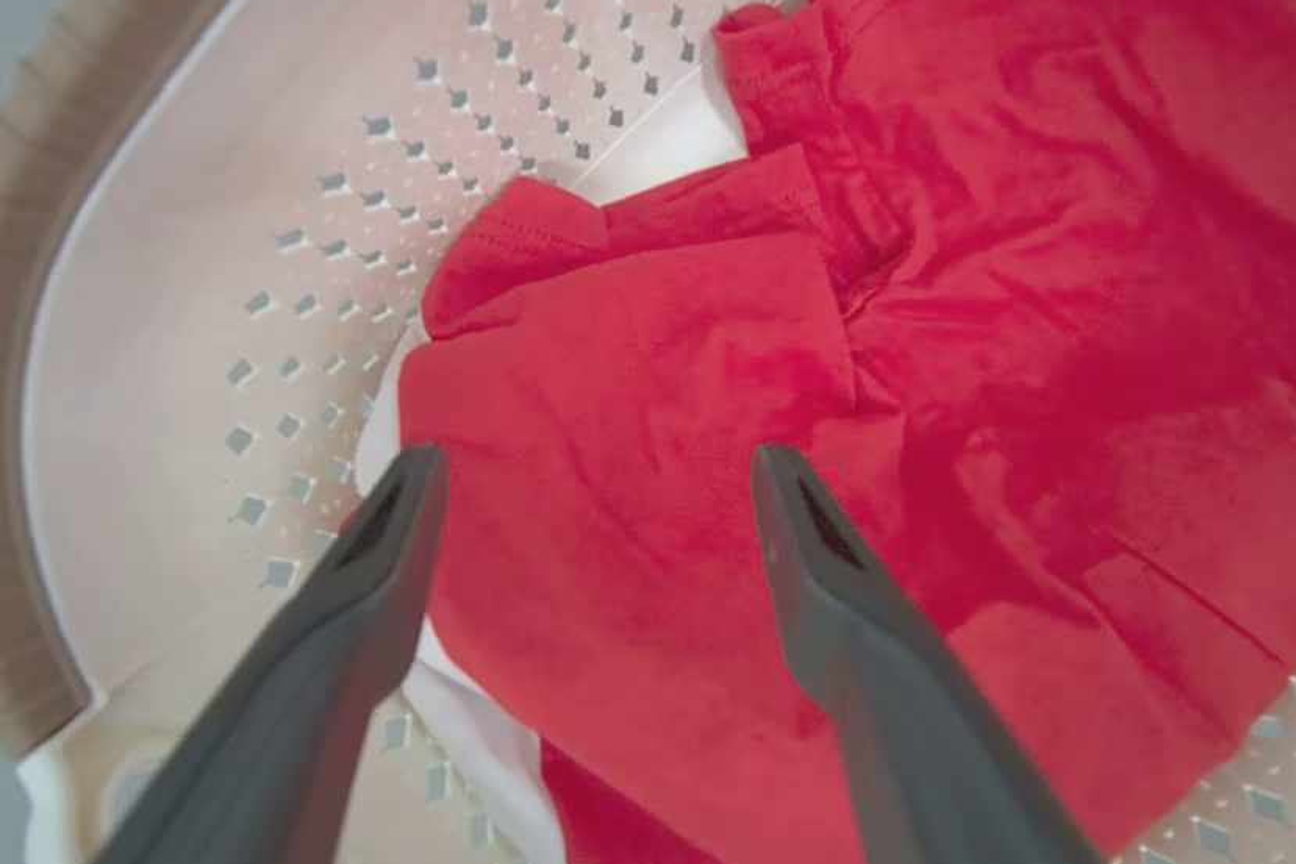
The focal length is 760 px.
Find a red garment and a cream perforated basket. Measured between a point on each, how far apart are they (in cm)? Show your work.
Red garment: at (1071, 275), depth ~ 19.1 cm
Cream perforated basket: at (329, 53), depth ~ 11.0 cm
Difference across the image ~ 16.3 cm
Depth difference = 19.1 - 11.0 = 8.1 cm
Distance = sqrt(difference across the image**2 + depth difference**2) = sqrt(16.3**2 + 8.1**2) = 18.2 cm
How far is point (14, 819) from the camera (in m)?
0.221
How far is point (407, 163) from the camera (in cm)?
14.6
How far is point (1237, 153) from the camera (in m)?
0.171
